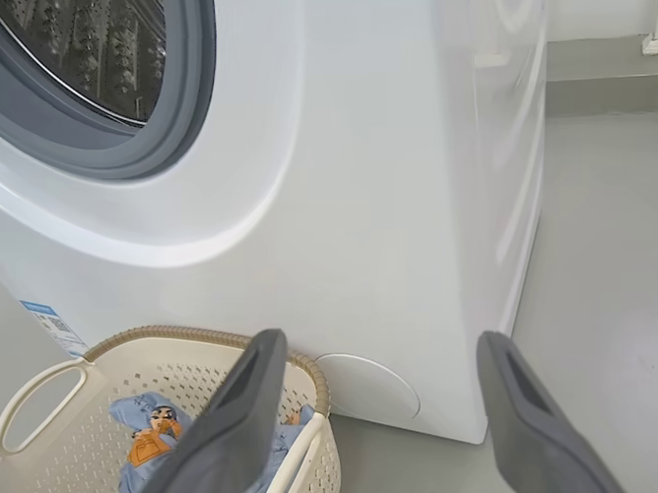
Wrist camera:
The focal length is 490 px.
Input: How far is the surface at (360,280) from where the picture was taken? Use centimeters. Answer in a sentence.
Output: The estimated depth of the surface at (360,280) from the camera is 35.3cm.
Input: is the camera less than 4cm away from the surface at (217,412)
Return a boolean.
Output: false
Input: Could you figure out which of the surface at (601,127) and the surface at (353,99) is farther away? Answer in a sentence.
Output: Measured from the camera, the farther of the surface at (601,127) and the surface at (353,99) is the surface at (601,127).
